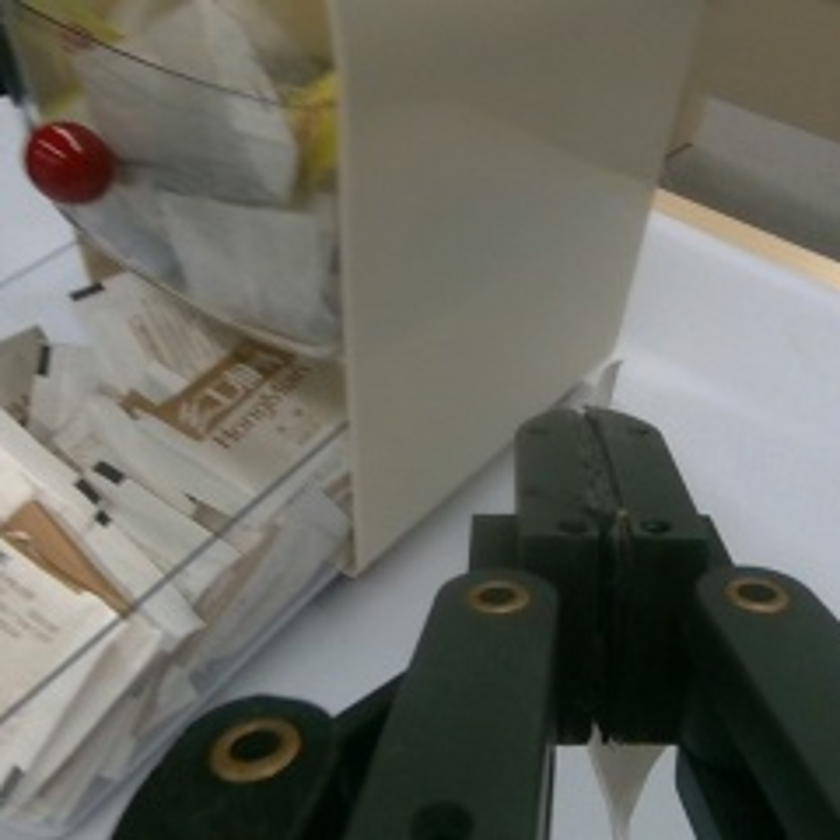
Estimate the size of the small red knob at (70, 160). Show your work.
True size ≈ 1.6 cm
Edge pixels: (70, 124), (70, 201)
Apparent size = 201 − 124 = 77 px
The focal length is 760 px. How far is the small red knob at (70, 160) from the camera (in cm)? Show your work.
Depth = focal length × true size / apparent size = 760 × 1.6 / 77 = 15.8 cm
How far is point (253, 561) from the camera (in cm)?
19.5
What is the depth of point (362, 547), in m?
0.228
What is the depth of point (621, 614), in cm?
8.0
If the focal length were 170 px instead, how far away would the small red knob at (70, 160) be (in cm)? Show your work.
Depth = focal length × true size / apparent size = 170 × 1.6 / 77 = 3.5 cm
